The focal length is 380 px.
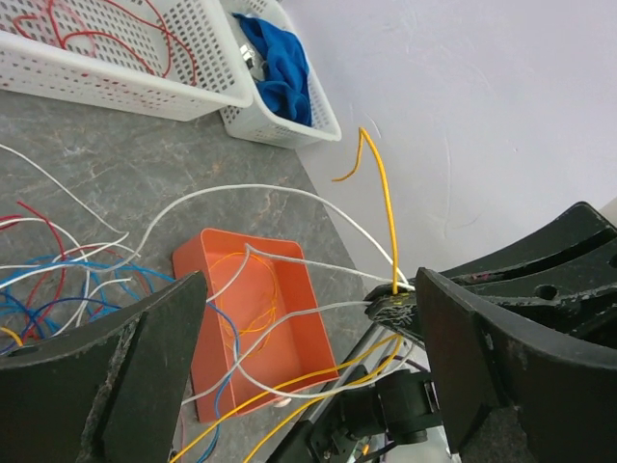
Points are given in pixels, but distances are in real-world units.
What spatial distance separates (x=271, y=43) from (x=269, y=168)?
0.211m

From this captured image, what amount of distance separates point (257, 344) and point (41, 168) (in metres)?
0.310

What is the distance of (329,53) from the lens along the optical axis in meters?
0.785

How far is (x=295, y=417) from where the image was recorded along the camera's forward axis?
19.39 inches

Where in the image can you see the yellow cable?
[388, 203]

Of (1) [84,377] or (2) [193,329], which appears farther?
(2) [193,329]

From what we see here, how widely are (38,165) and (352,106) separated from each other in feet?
1.901

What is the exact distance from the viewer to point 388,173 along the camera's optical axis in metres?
0.774

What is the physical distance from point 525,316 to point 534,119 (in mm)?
591

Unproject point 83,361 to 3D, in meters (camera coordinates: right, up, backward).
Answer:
(-0.044, -0.025, -0.071)

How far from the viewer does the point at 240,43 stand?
63.1cm

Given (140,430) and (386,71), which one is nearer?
(140,430)

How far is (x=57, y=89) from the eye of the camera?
0.378 meters

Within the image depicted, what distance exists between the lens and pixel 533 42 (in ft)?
2.041

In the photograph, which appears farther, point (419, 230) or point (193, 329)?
point (419, 230)

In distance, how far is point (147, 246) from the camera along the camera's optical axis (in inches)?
16.66

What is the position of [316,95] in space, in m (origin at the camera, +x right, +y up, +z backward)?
(0.006, 0.280, -0.772)

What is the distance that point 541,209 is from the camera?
2.176ft
